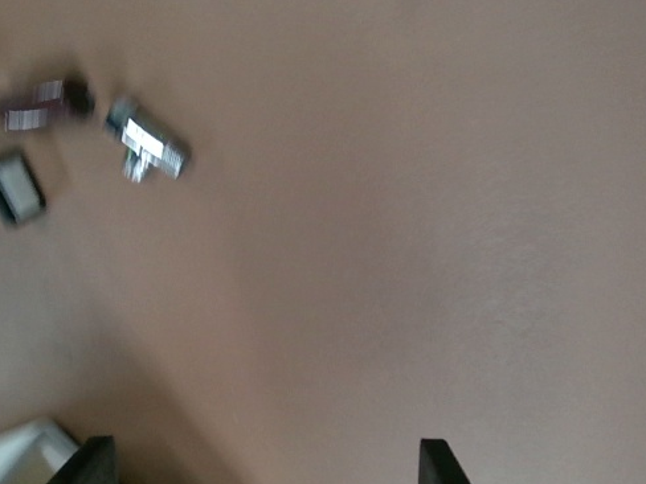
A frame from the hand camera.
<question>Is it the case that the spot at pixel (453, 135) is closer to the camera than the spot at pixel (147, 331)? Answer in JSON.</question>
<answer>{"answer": true}</answer>
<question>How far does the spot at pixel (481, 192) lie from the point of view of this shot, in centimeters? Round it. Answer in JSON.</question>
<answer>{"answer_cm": 32}</answer>
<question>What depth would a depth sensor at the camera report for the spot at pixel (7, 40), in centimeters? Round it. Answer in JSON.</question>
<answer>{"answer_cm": 35}</answer>
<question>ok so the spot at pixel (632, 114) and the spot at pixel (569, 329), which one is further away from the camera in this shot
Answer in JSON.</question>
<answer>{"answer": "spot at pixel (569, 329)"}</answer>
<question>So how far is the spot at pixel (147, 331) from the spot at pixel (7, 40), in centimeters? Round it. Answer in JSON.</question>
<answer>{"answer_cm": 24}</answer>
